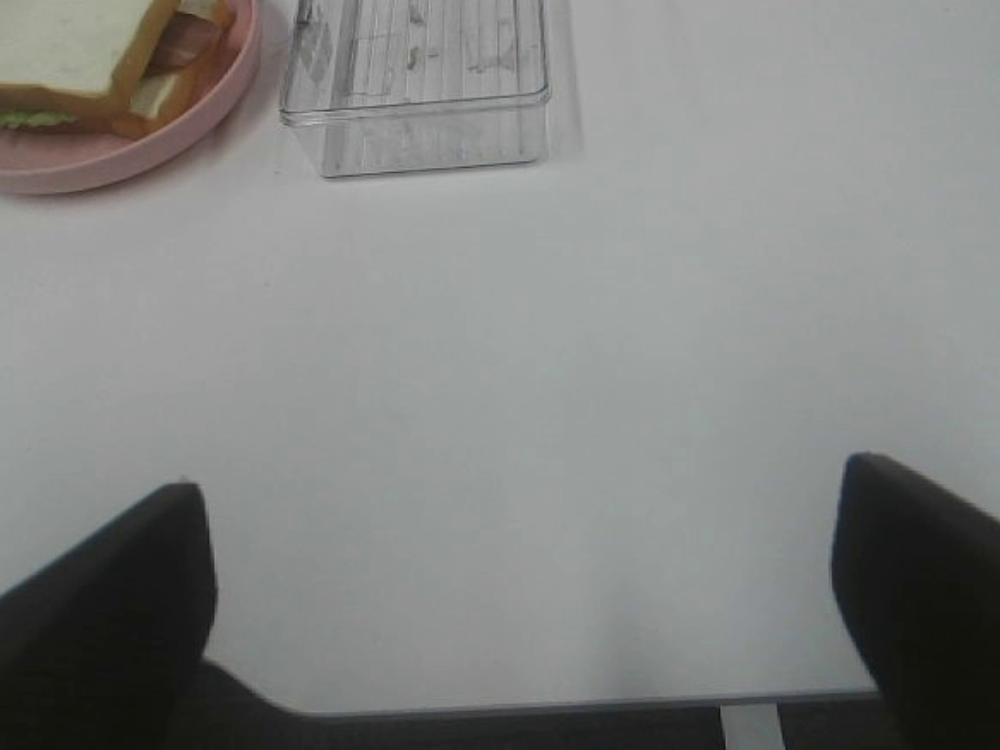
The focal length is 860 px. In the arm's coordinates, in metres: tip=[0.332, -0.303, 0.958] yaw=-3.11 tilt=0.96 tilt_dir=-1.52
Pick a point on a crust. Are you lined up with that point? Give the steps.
Crust: at (6, 96)
Where the gripper would land, going straight down: (508, 746)
Gap right in the picture ~ -0.257 m
Gap up in the picture ~ 0.301 m
Picture right, in the arm's axes = (cos(yaw), sin(yaw)) = (cos(-3.11), sin(-3.11)) = (-1.000, -0.032)
Picture up, in the arm's axes = (-sin(yaw), cos(yaw)) = (0.032, -1.000)
Move = gap right * picture right + gap up * picture up = -0.257 * (-1.000, -0.032) + 0.301 * (0.032, -1.000) = (0.267, -0.293) m
Goal = tip + move = (0.332, -0.303) + (0.267, -0.293) = (0.599, -0.596) m
Distance to move = sqrt(0.267**2 + (-0.293)**2) = 0.396 m
Lined up (within 0.02 m)? 0.396 >= 0.02, so no
